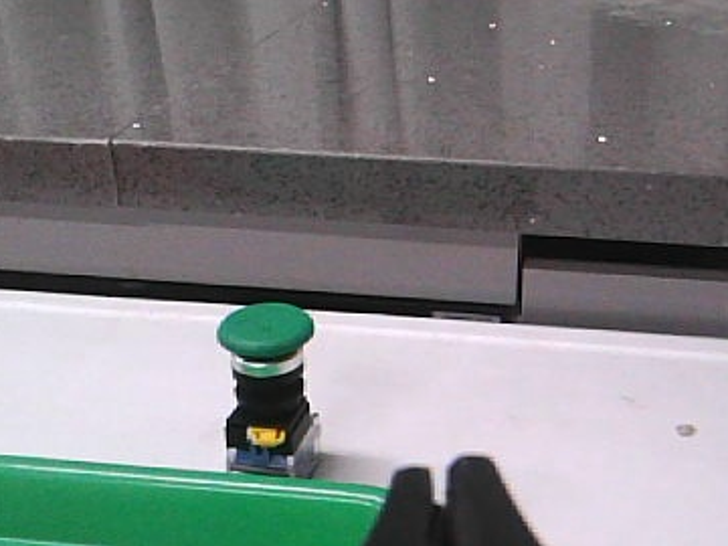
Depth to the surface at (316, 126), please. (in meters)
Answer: 0.572 m
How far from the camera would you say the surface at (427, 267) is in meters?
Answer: 0.562 m
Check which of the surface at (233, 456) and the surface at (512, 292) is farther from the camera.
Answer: the surface at (512, 292)
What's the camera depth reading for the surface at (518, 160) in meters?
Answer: 0.515 m
